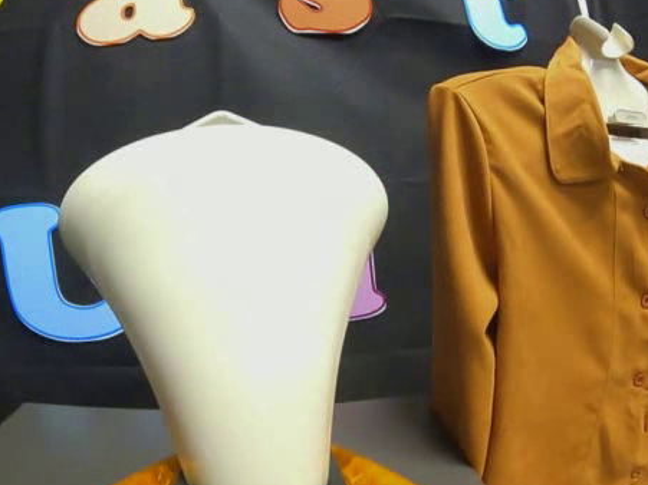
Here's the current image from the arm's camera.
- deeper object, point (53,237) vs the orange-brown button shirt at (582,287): point (53,237)
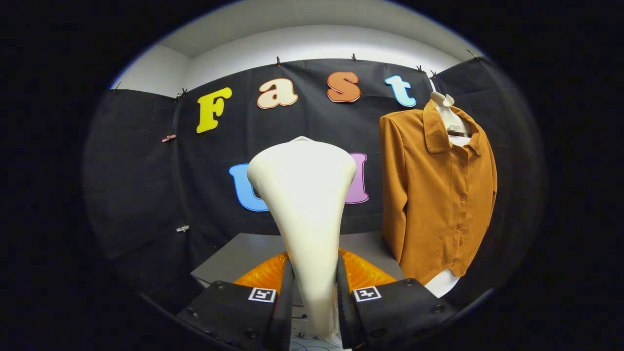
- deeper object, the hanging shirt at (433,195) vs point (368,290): the hanging shirt at (433,195)
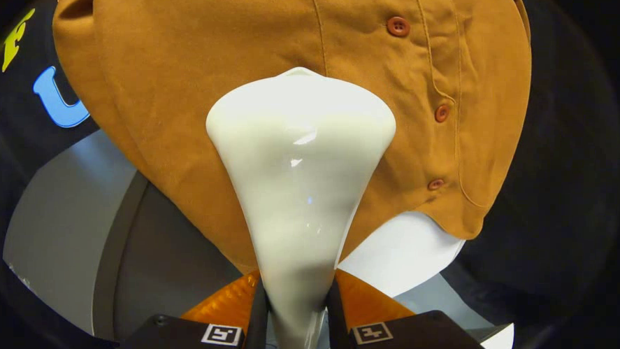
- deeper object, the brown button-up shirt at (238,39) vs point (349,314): the brown button-up shirt at (238,39)
